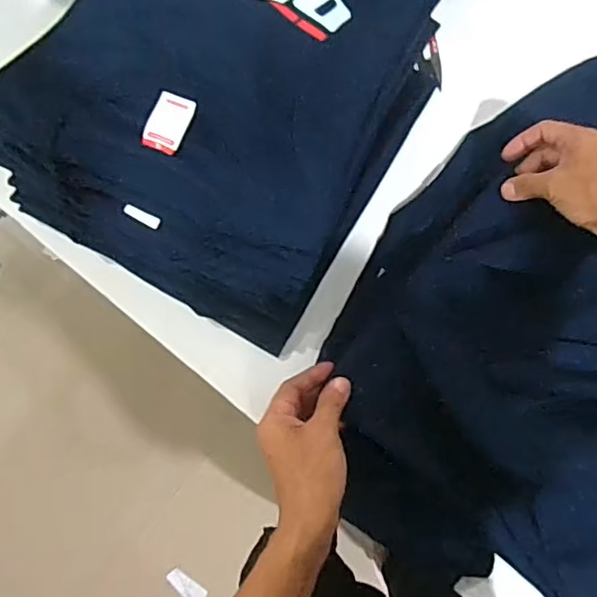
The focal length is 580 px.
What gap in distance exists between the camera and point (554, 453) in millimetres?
566

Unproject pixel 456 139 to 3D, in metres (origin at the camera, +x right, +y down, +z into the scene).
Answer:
(0.167, -0.168, 0.594)

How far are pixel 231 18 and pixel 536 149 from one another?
305mm

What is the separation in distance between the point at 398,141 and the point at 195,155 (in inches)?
9.39

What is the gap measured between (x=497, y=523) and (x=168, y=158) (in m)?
0.459

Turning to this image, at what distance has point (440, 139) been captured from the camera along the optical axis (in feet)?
1.973

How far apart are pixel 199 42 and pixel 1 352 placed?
125.0 centimetres

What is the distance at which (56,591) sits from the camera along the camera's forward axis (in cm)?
144.4

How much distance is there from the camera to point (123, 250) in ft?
1.818

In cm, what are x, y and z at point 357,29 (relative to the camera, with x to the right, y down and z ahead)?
(5.4, -24.5, 51.3)

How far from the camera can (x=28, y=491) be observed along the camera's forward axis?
1.455 metres

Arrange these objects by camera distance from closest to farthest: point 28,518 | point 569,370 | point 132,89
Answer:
point 132,89 < point 569,370 < point 28,518

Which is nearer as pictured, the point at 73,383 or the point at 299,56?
the point at 299,56

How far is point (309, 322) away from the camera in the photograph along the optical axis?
0.583 m

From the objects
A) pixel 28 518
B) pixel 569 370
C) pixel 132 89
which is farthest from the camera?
pixel 28 518

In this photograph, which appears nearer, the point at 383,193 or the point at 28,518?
the point at 383,193

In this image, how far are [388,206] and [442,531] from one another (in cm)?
33.1

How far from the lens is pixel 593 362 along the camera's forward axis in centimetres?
55.1

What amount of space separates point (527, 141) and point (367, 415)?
31.2 centimetres

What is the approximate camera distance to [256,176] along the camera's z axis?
50.6cm

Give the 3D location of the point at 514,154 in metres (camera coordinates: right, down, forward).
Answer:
(0.210, -0.141, 0.547)

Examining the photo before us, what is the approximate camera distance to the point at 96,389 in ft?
4.840
